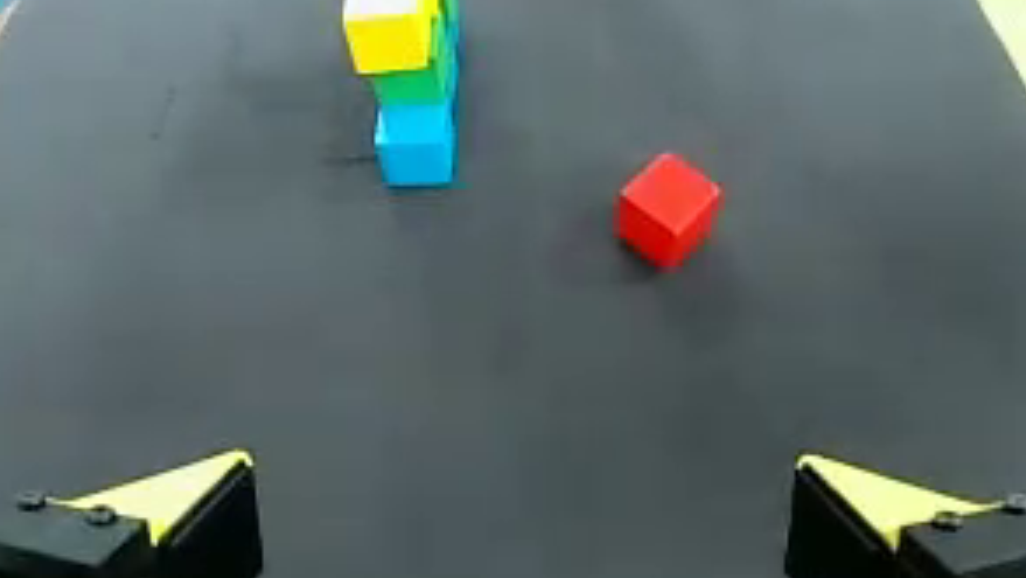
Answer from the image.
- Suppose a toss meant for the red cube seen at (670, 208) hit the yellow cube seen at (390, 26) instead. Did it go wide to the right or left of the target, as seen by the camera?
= left
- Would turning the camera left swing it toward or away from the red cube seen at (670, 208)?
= away from
